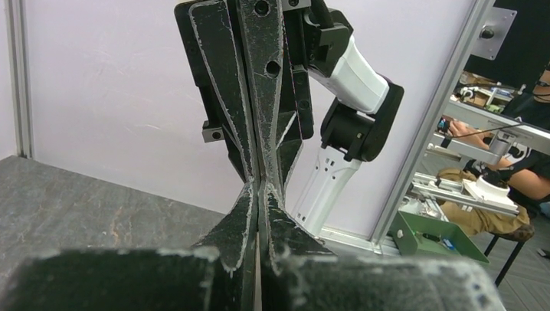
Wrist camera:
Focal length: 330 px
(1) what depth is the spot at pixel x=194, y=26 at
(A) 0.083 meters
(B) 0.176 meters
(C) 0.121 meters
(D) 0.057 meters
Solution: (B)
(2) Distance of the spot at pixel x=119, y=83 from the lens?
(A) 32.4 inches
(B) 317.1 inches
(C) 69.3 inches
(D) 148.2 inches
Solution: (A)
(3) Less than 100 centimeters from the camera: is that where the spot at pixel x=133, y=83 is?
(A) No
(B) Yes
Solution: (B)
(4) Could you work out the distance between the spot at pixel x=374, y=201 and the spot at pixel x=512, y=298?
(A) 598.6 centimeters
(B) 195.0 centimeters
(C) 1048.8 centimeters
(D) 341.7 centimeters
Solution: (B)
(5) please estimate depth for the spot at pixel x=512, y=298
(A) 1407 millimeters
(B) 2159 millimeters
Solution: (B)
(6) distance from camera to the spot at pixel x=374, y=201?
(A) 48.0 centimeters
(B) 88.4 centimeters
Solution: (B)
